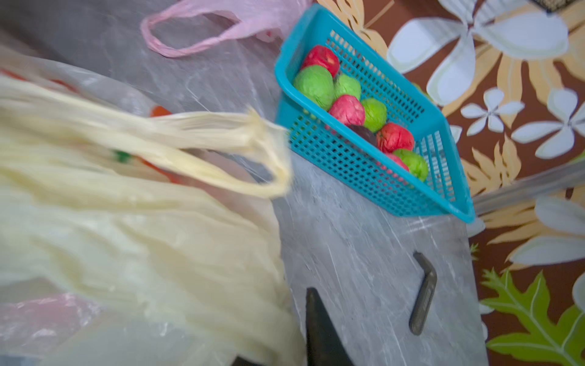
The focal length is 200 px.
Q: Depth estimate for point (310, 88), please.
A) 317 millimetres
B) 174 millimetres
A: A)
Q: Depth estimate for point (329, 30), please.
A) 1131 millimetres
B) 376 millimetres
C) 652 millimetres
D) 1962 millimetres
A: B)
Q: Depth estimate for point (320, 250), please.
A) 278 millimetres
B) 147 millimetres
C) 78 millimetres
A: A)
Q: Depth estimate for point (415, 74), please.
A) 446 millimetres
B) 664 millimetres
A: A)
